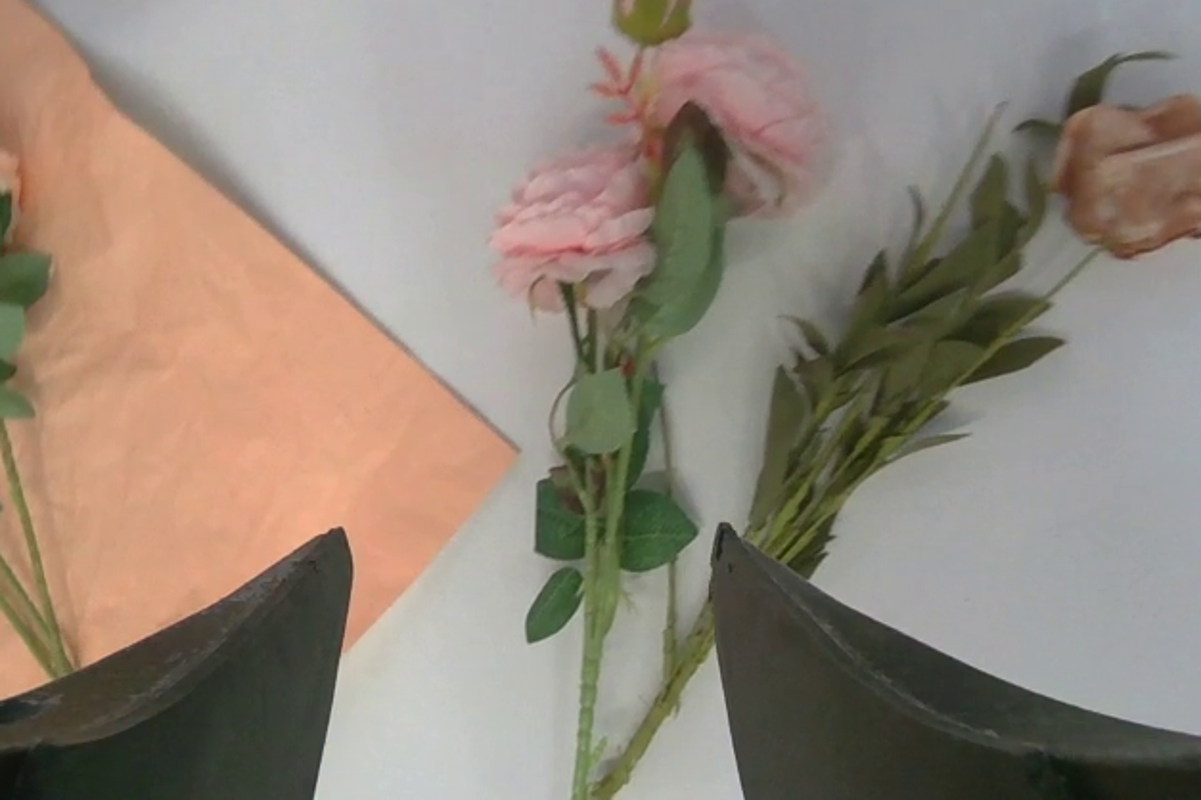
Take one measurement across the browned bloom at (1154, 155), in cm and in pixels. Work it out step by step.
Actual size ≈ 4.1 cm
Edges: (1141, 108), (1179, 239)
Size in the image = sqrt((1179 - 1141)^2 + (239 - 108)^2) = 136 px
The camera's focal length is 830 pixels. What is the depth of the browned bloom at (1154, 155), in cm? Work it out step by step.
Distance from the camera = focal length * actual size / size in the image = 830 * 4.1 / 136 = 25.0 cm
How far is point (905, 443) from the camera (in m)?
0.281
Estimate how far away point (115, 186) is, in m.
0.457
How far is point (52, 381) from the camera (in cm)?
47.4
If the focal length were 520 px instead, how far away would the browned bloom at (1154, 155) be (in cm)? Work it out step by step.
Distance from the camera = focal length * actual size / size in the image = 520 * 4.1 / 136 = 15.7 cm
